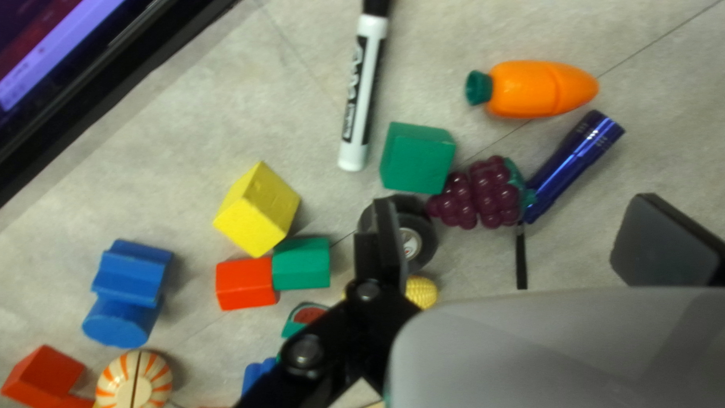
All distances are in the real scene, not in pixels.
- Point column 556, row 360 and point column 202, row 257: distance?
- Straight line: 29.3 cm.
- Say whether the grapes near column 483, row 193 sits closer to the lens than point column 598, row 217 does. (yes/no)
- Yes.
- Which one is closer up, point column 192, row 81 or point column 197, row 340?
- point column 192, row 81
- How far from point column 147, row 221 is the grapes near column 483, row 193?
- ~23.7 cm
